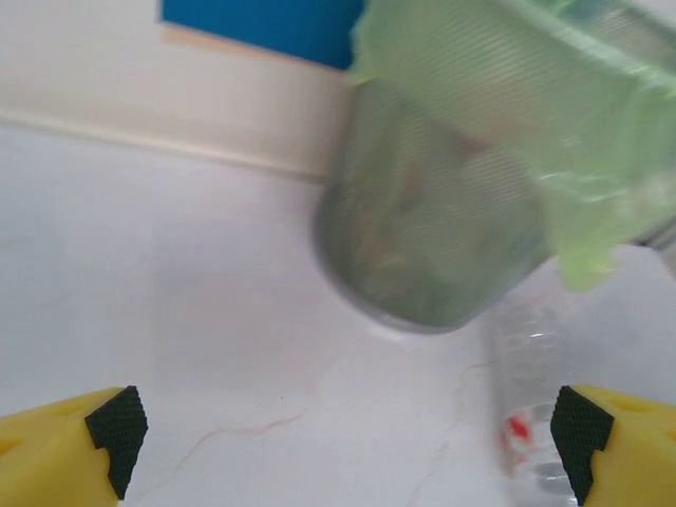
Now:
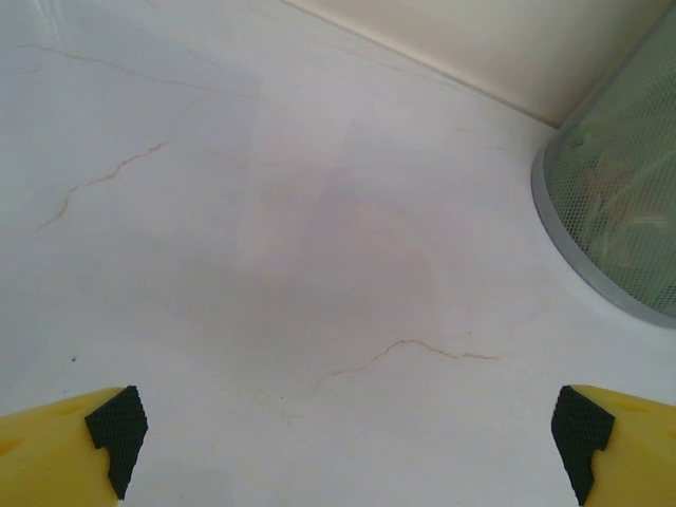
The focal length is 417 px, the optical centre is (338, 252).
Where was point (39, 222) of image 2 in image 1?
out of view
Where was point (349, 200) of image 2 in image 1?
[134, 316]
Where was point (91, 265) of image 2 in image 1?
out of view
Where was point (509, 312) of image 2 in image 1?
[307, 369]
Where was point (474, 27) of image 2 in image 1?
[230, 119]
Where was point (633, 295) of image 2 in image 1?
[406, 317]
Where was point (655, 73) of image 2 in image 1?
[357, 148]
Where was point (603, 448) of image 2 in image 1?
on the gripper
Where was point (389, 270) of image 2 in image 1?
[185, 372]
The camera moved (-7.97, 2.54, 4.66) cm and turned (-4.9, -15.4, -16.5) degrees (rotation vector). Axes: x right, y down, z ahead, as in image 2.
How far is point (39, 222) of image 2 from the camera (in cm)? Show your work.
In image 1: out of view, so can't triangulate
Depth by eye: about 23.6 cm
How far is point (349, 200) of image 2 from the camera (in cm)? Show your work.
In image 1: (134, 316)
Lens distortion: small
With the camera's turn undone = (134, 316) rotated by (4.9, 15.4, 16.5) degrees = (255, 236)
Parallax in x = 255 - 349 = -94 px
Pixels from centre = 255 - 338 = -83 px
Depth = (focal length * move right - pixels from centre * move ahead) / parallax = (417 * (-7.97) - (-83) * 4.66) / (-94) = (-3323.49 - (-386.78)) / (-94) = -2936.71 / (-94) = 31.2 cm
